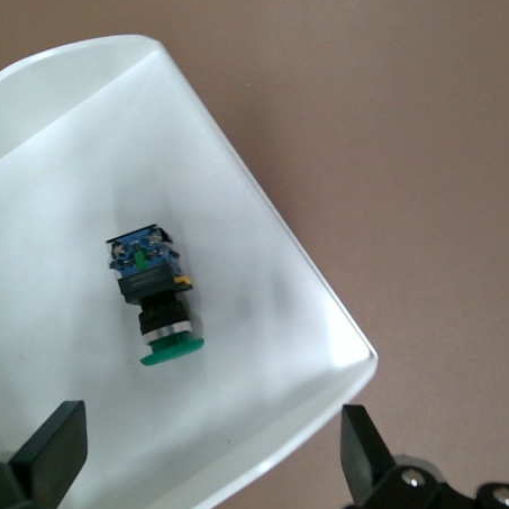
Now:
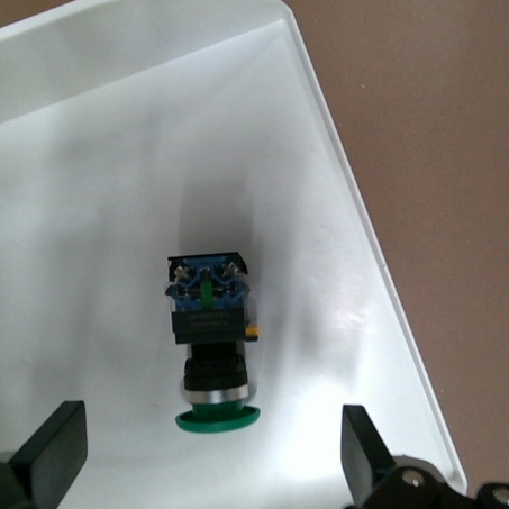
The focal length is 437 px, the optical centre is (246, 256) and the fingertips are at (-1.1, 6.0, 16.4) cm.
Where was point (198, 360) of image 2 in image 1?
[145, 309]
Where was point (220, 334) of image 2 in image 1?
[156, 286]
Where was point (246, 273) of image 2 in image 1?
[169, 240]
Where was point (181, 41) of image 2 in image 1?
[80, 88]
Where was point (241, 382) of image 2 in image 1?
[182, 318]
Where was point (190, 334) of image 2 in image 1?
[134, 292]
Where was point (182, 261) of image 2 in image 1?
[117, 241]
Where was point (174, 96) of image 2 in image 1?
[88, 128]
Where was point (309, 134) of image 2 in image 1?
[196, 129]
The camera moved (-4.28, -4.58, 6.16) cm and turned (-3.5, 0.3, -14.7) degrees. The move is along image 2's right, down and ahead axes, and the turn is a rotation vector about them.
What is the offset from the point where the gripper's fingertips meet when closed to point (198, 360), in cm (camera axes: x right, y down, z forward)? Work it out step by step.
In image 1: (145, 309)
Lens distortion: small
Corrected for the turn = (145, 309) rotated by (3.5, -0.3, 14.7) degrees = (136, 255)
Shift in y = 255 - 360 = -105 px
Pixels from centre = 255 - 256 = -1 px
Depth = (focal length * move down - pixels from centre * move ahead) / shift = (437 * (-4.58) - (-1) * 6.16) / (-105) = (-2001.46 - (-6.16)) / (-105) = -1995.3 / (-105) = 19.0 cm
Right of the camera = (x - centre x) * depth / focal length = (198 - 246) * 19.0 / 437 = -2.1 cm
Down from the camera = (y - centre y) * depth / focal length = (360 - 256) * 19.0 / 437 = 4.5 cm
From the fingertips = (right, down, depth) - fingertips = (-2.1, 4.5, 19.0) - (-1.1, 6.0, 16.4) = (-1.0, -1.5, 2.6) cm
Between the fingers? no
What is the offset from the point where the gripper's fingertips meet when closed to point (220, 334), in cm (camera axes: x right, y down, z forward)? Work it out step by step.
In image 1: (156, 286)
Lens distortion: small
Corrected for the turn = (156, 286) rotated by (3.5, -0.3, 14.7) degrees = (152, 235)
Shift in y = 235 - 334 = -99 px
Pixels from centre = 235 - 256 = -21 px
Depth = (focal length * move down - pixels from centre * move ahead) / shift = (437 * (-4.58) - (-21) * 6.16) / (-99) = (-2001.46 - (-129.36)) / (-99) = -1872.1 / (-99) = 18.9 cm
Right of the camera = (x - centre x) * depth / focal length = (220 - 246) * 18.9 / 437 = -1.1 cm
Down from the camera = (y - centre y) * depth / focal length = (334 - 256) * 18.9 / 437 = 3.4 cm
From the fingertips = (right, down, depth) - fingertips = (-1.1, 3.4, 18.9) - (-1.1, 6.0, 16.4) = (0.0, -2.6, 2.5) cm
Between the fingers? no
